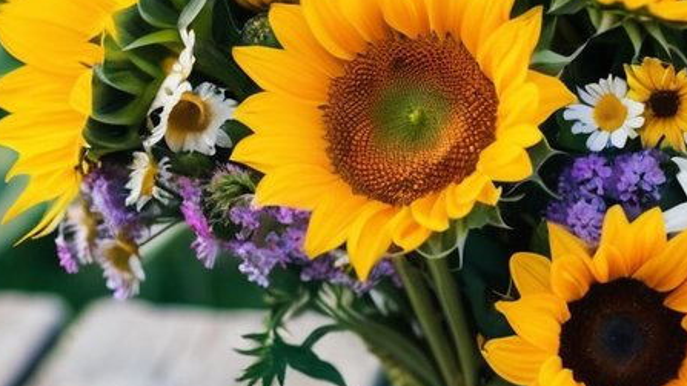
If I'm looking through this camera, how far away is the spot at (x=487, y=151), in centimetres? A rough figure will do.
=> It's roughly 105 cm from the lens.
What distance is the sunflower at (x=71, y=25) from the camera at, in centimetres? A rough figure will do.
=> It's 113 cm away.
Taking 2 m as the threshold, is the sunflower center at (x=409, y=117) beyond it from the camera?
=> No
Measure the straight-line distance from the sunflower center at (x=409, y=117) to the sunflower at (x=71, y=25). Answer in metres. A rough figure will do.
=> Just about 0.13 m.
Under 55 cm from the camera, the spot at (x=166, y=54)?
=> No
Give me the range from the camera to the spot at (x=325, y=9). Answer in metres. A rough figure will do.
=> About 1.08 m.
